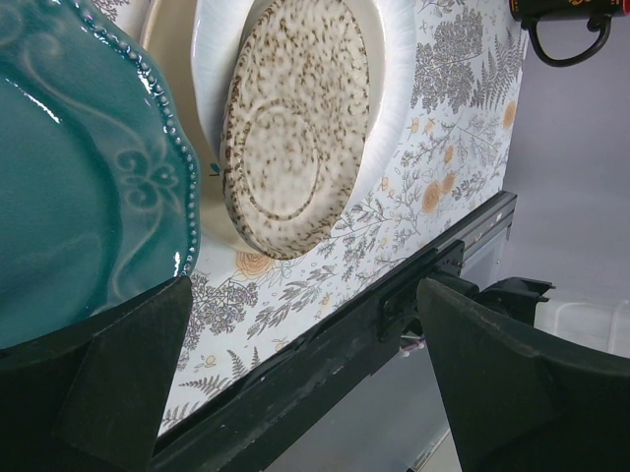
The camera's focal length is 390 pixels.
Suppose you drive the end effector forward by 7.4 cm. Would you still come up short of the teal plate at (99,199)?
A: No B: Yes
A
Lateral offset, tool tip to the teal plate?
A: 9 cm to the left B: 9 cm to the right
A
